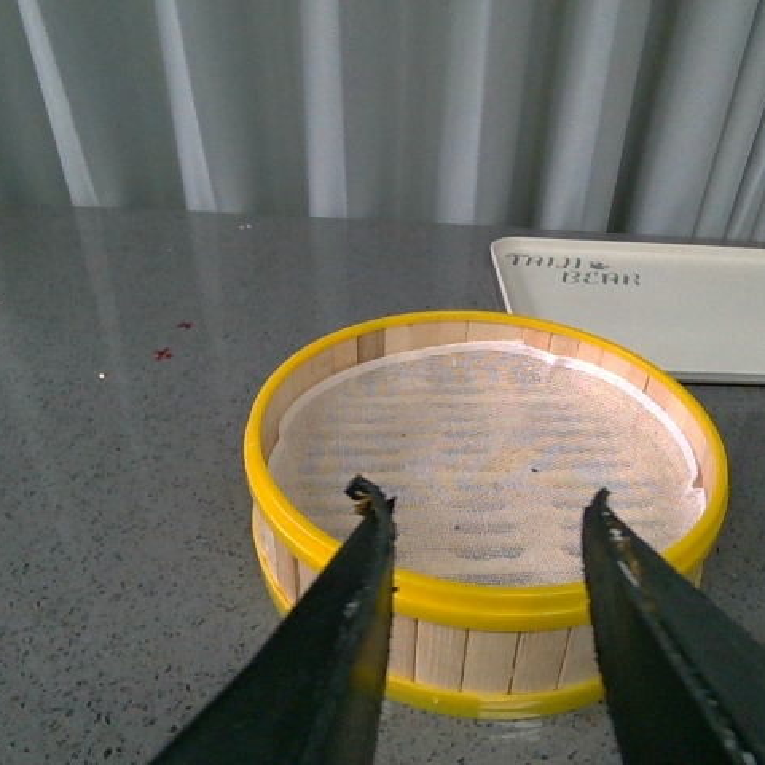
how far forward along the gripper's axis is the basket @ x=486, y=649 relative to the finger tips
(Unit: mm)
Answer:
About 66 mm
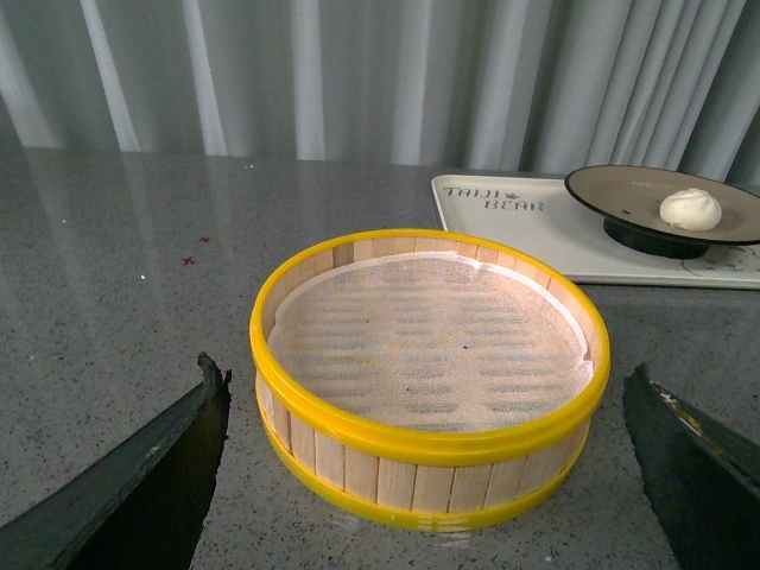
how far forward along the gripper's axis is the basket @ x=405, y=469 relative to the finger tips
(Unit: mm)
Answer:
About 69 mm
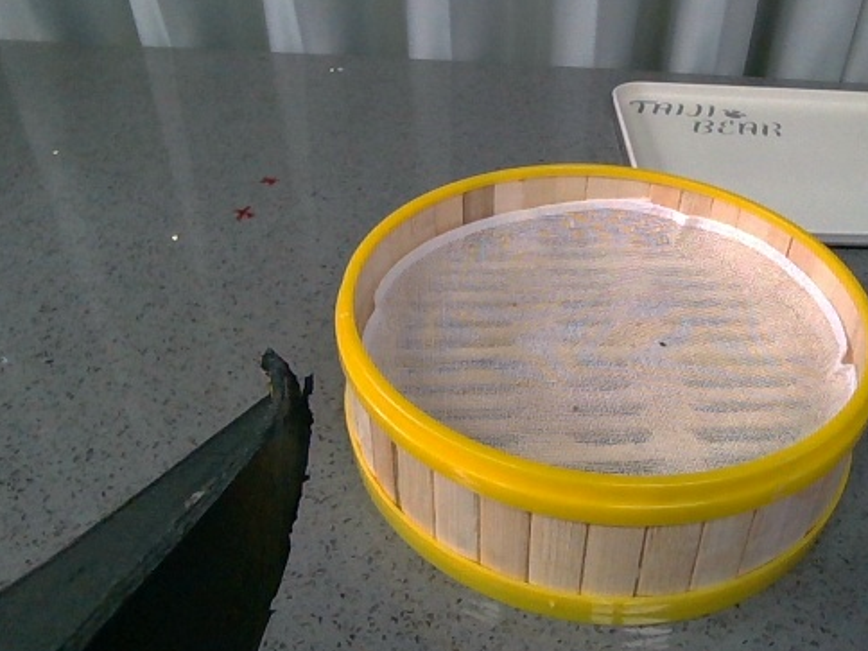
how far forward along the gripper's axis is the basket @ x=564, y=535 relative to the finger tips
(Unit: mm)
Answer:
About 68 mm
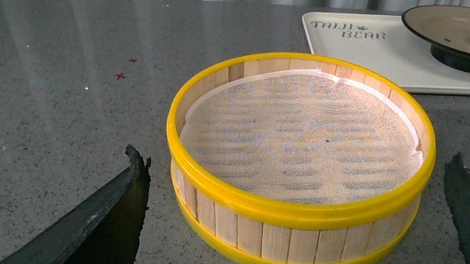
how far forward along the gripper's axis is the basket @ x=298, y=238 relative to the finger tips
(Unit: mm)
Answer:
About 68 mm
